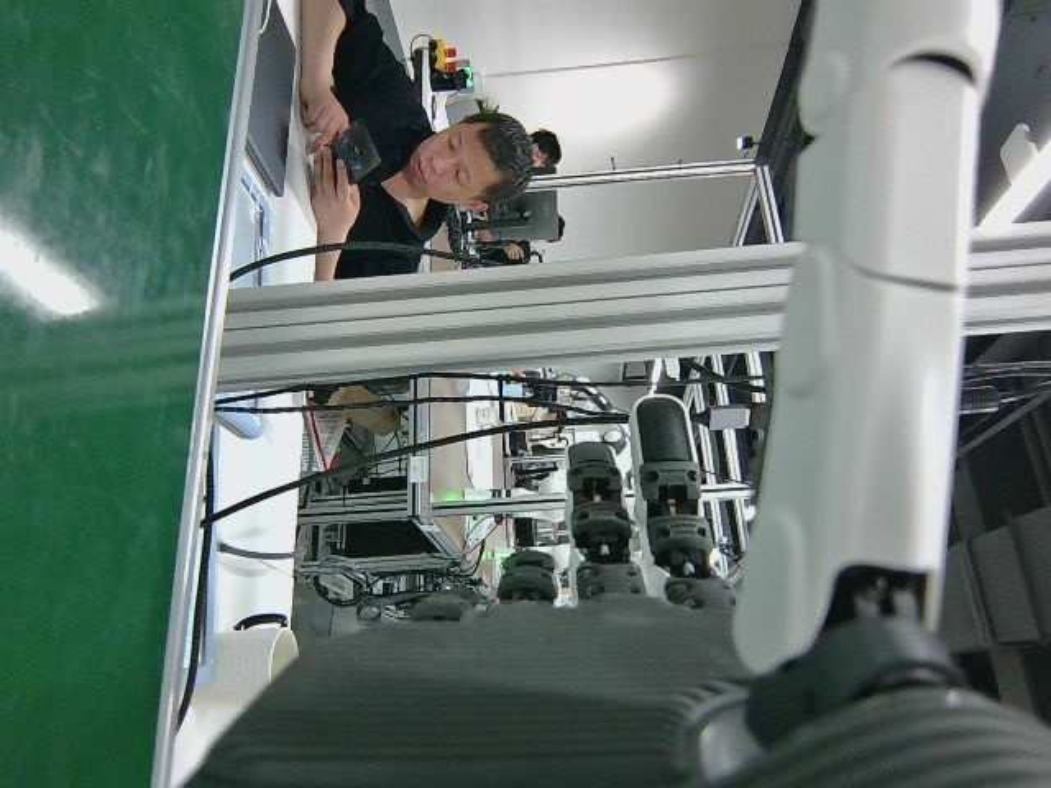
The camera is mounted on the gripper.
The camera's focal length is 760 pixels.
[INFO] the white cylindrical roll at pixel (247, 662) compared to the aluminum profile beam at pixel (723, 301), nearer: The aluminum profile beam.
